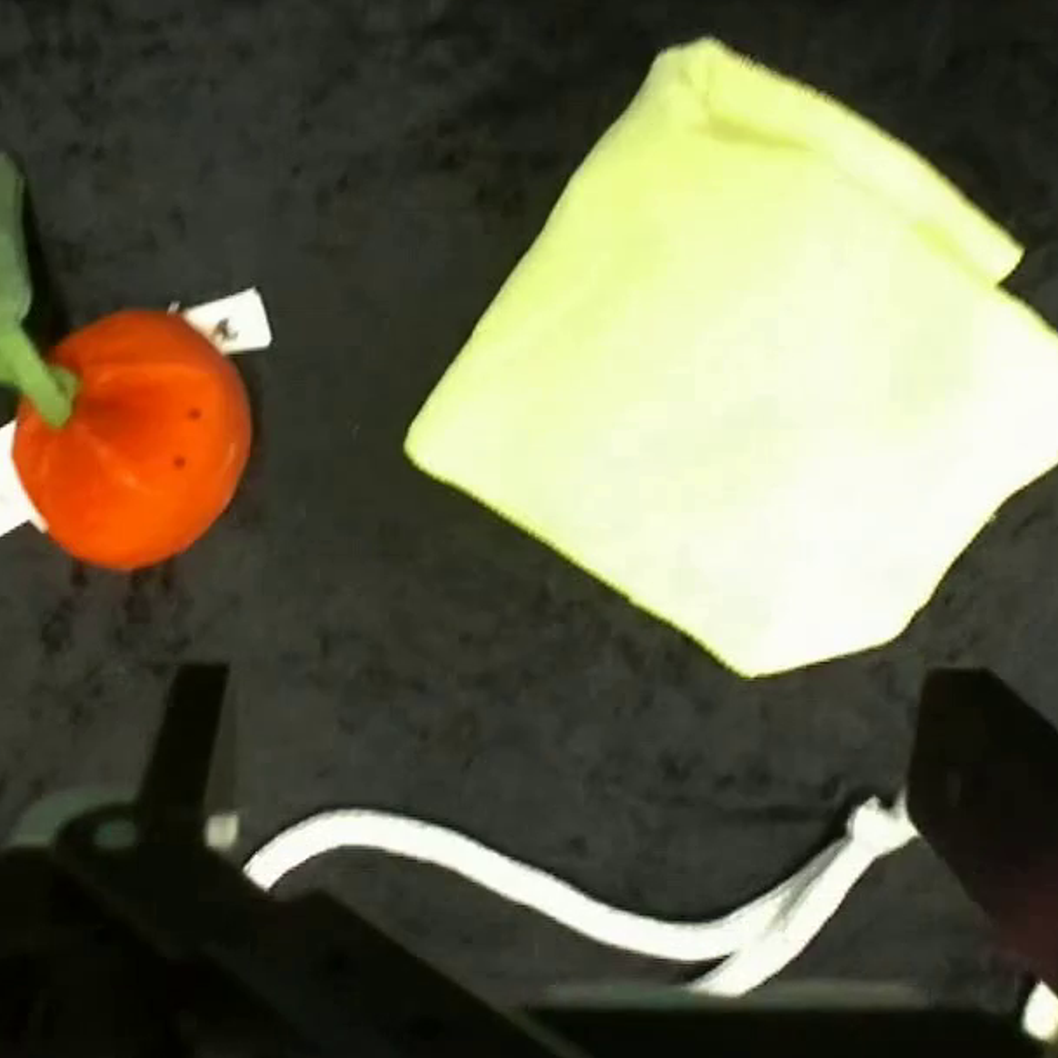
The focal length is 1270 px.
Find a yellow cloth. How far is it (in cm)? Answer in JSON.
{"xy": [754, 398], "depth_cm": 43.8}
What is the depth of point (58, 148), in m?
0.431
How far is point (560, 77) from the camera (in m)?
0.419
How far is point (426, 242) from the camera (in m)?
0.437
